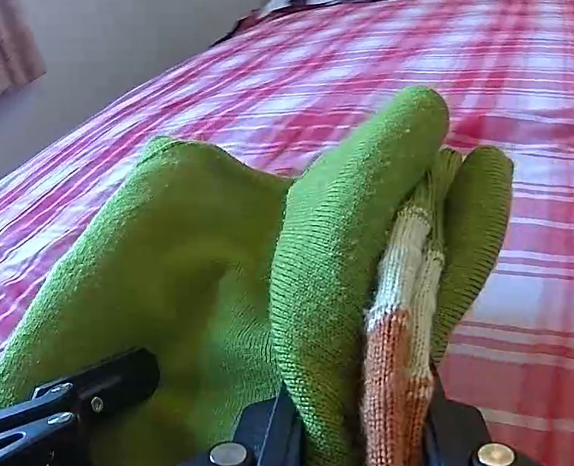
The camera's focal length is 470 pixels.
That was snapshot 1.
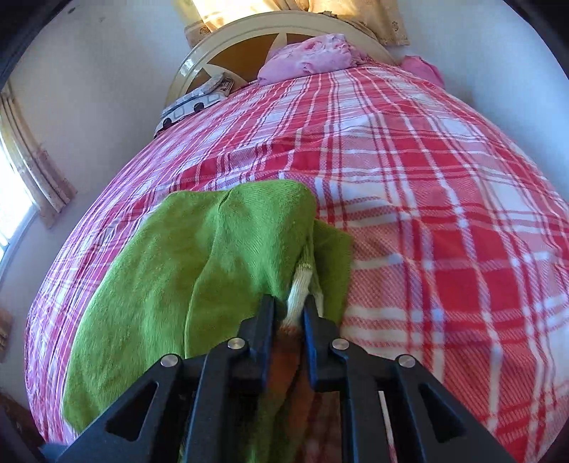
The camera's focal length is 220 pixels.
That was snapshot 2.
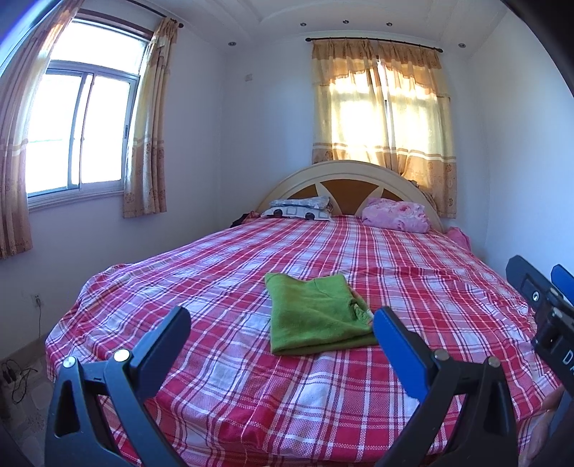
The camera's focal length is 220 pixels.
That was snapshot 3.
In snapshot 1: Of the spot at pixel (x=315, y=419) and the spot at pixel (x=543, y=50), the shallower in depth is the spot at pixel (x=315, y=419).
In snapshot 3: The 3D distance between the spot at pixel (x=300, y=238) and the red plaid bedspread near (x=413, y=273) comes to 636 mm.
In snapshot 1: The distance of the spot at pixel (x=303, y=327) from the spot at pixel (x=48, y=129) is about 1738 mm.
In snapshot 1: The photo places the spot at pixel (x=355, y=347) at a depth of 99 mm.
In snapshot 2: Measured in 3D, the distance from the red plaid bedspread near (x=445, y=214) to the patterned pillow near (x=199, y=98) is 1547 mm.
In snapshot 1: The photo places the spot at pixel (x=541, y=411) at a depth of 168 mm.
